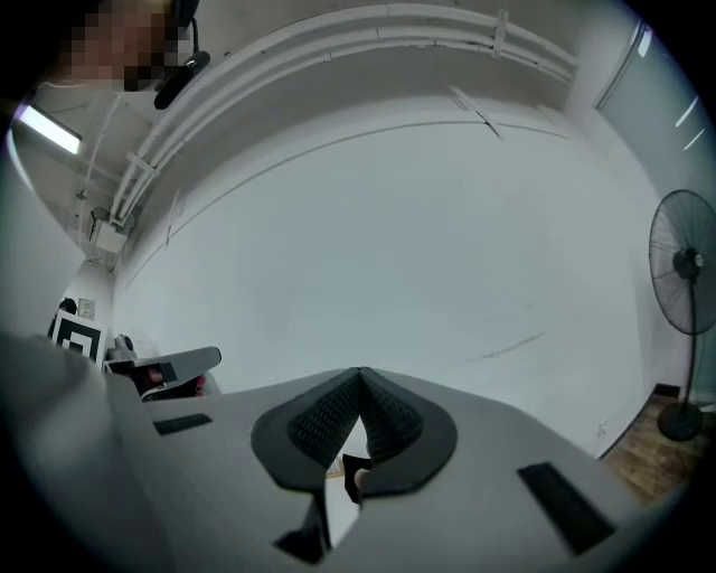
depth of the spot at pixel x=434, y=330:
50.7 cm
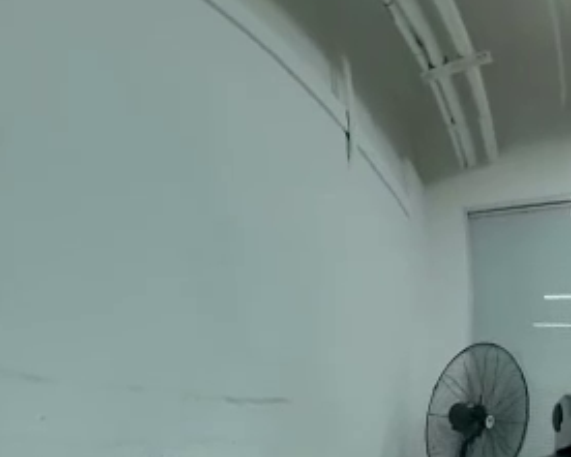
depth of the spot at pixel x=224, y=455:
62.7 cm
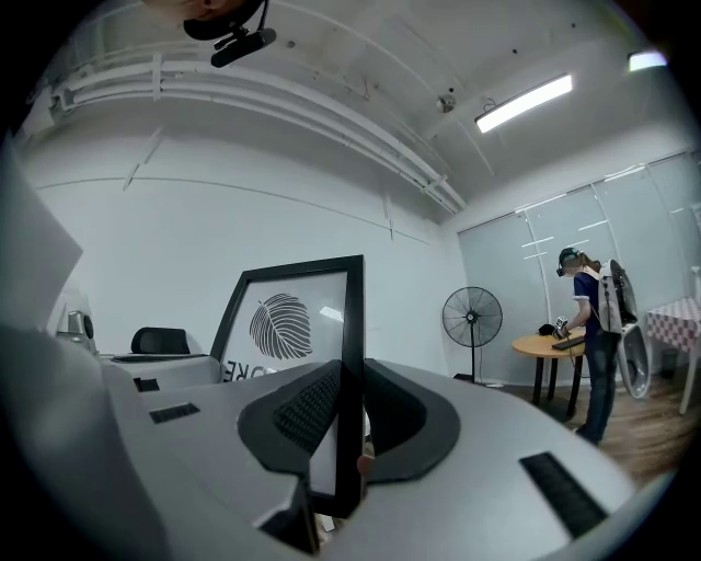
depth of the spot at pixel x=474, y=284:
213.0 cm
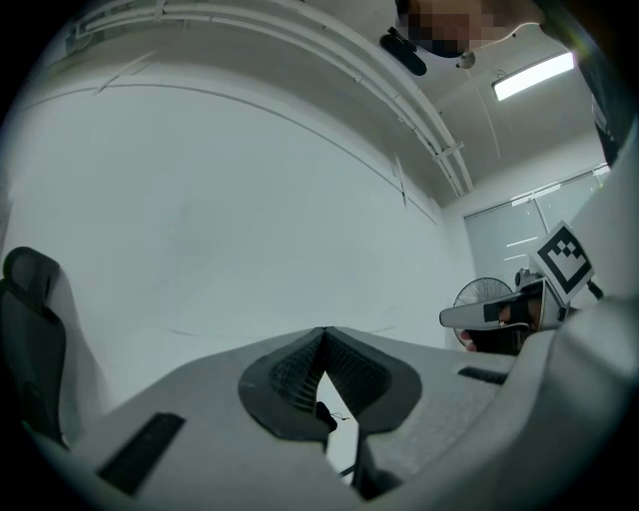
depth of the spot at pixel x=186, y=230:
39.0 cm
